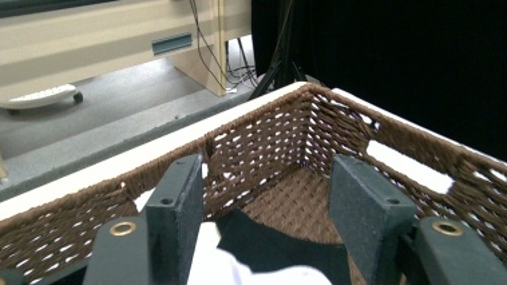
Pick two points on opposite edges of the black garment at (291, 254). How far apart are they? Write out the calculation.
True size ≈ 13.3 cm
Edge pixels: (221, 219), (350, 284)
Size in the image = √((350 - 221)² + (284 - 219)²) = 144 px
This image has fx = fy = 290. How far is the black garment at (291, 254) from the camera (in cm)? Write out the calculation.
Distance from the camera = focal length × true size / size in the image = 290 × 13.3 / 144 = 26.8 cm
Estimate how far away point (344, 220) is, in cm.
9.2
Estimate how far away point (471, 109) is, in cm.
102.2
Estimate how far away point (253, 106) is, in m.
0.306
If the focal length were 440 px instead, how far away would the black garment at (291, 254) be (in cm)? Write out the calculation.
Distance from the camera = focal length × true size / size in the image = 440 × 13.3 / 144 = 40.6 cm
